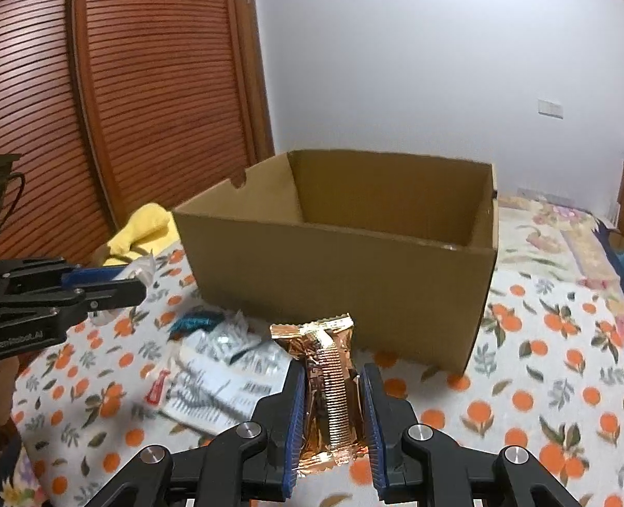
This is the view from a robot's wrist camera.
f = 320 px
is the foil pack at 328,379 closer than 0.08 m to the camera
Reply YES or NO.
NO

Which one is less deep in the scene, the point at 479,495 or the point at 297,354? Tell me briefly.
The point at 479,495 is closer.

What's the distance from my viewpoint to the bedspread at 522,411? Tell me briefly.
Roughly 0.190 m.

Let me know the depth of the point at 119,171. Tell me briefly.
It's roughly 0.795 m from the lens.

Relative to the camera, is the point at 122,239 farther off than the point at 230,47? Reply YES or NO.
NO

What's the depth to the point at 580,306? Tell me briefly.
Approximately 0.271 m.

